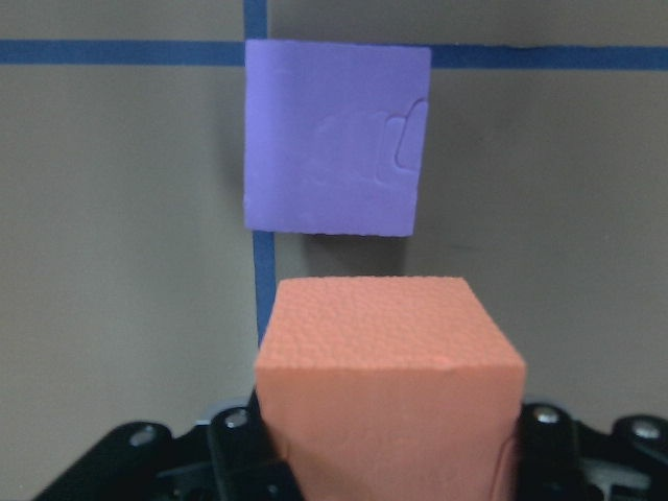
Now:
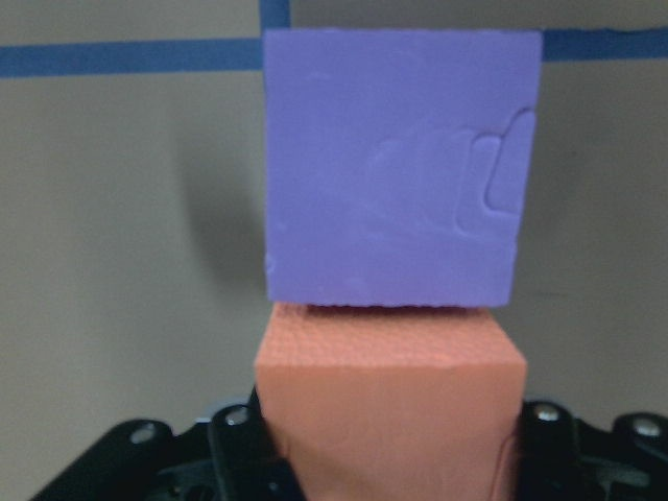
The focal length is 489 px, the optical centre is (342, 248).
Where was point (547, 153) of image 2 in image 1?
[460, 138]
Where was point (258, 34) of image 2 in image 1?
[242, 40]
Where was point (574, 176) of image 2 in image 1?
[481, 156]
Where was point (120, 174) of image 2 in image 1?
[130, 144]
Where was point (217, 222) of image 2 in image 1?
[206, 185]
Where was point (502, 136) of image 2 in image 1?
[406, 117]
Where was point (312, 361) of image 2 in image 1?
moved
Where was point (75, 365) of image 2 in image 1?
[86, 299]
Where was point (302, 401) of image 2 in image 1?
moved
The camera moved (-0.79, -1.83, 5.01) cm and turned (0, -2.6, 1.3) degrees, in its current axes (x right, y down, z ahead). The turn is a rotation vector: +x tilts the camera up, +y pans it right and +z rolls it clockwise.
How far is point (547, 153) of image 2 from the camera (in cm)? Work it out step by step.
In image 1: (460, 138)
Lens distortion: small
Without the rotation = (460, 138) rotated by (0, 2.6, -1.3) degrees = (481, 134)
Parallax in x = 481 − 547 = -66 px
Pixels from centre = 481 − 342 = 139 px
Depth = (focal length × move right − pixels from centre × move ahead) ÷ parallax = (489 × (-0.79) − 139 × 5.01) ÷ (-66) = (-386.31 − 696.39) ÷ (-66) = -1082.7 ÷ (-66) = 16.4 cm
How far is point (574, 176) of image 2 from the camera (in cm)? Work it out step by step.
In image 1: (481, 156)
Lens distortion: small
Without the rotation = (481, 156) rotated by (0, 2.6, -1.3) degrees = (503, 151)
Parallax in x = 503 − 574 = -71 px
Pixels from centre = 503 − 342 = 161 px
Depth = (focal length × move right − pixels from centre × move ahead) ÷ parallax = (489 × (-0.79) − 161 × 5.01) ÷ (-71) = (-386.31 − 806.61) ÷ (-71) = -1192.92 ÷ (-71) = 16.8 cm
